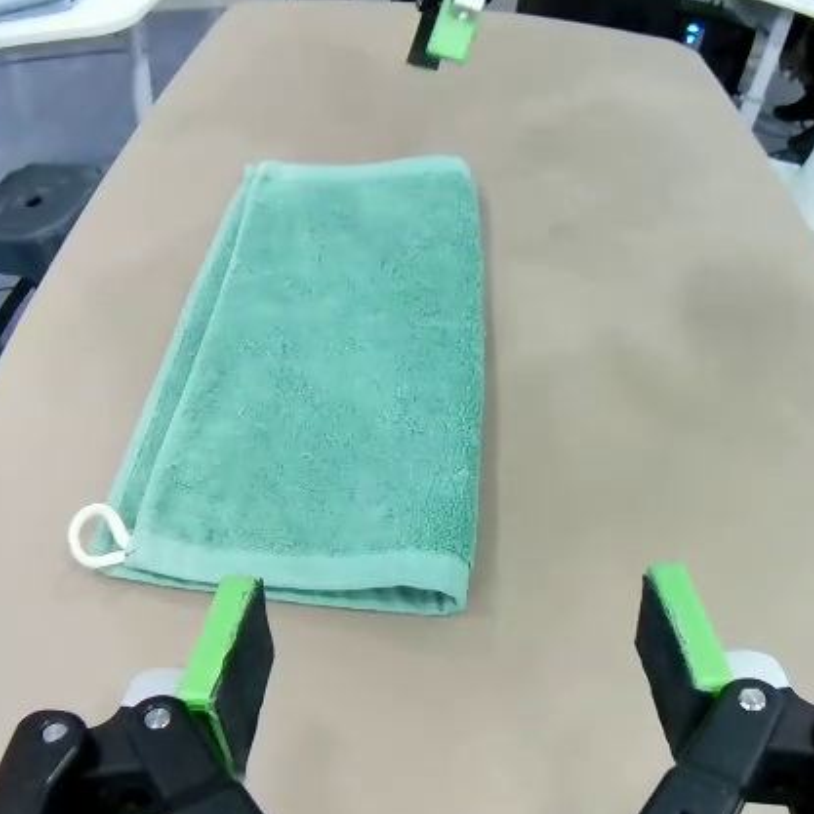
Q1. For a two-finger grasp, how wide is the towel?
A1. 18cm

Q2. I'd like the distance from the camera to the towel.
A2. 39cm

